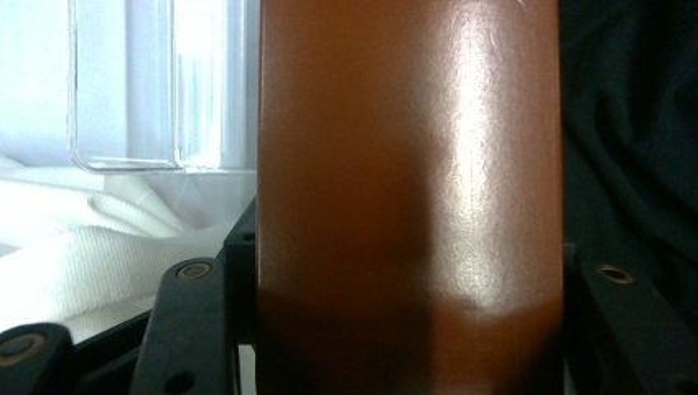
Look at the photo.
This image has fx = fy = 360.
The camera depth at pixel column 665, row 193 is 254 mm.
The camera depth at pixel column 669, row 73 is 246 mm.
Looking at pixel column 558, row 362 and pixel column 32, row 283, the one further back is pixel column 32, row 283.
The distance between the lens and pixel column 669, row 40 is 249 mm.
From the lens, pixel column 224, row 193 is about 214 mm away.
From the viewpoint of this photo, pixel column 537, row 325 is 66 mm away.
